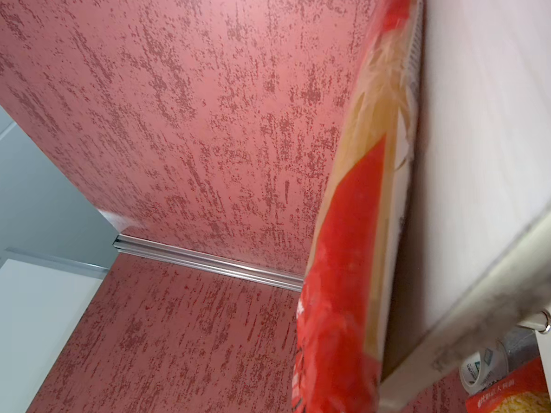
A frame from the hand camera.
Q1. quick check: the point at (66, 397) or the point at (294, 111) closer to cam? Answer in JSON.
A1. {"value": "point at (294, 111)"}

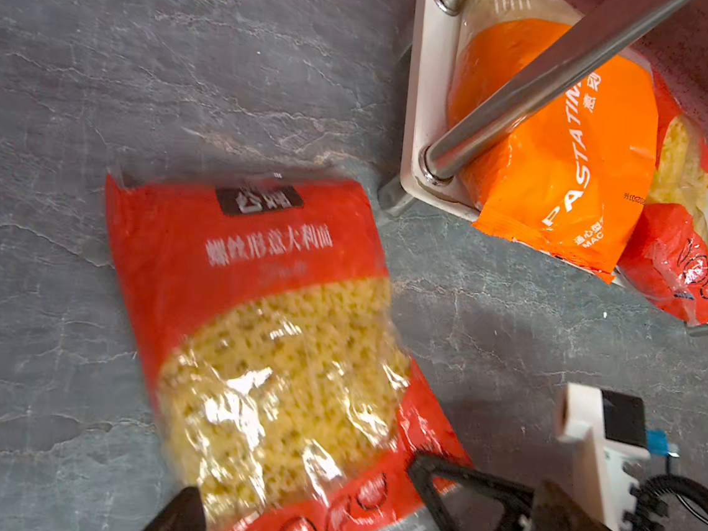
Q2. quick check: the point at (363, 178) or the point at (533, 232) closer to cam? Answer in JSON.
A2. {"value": "point at (533, 232)"}

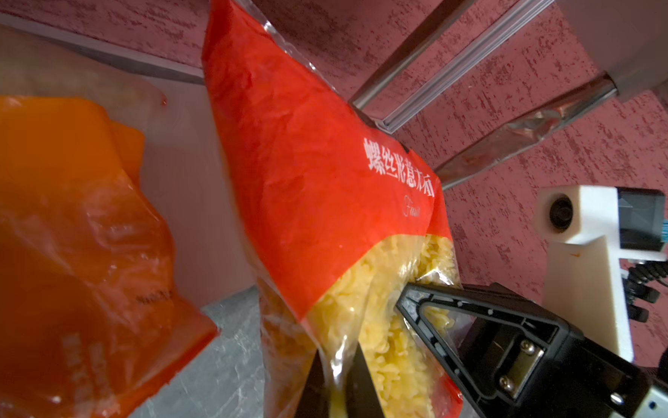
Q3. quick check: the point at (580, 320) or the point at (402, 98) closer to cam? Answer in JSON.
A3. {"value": "point at (580, 320)"}

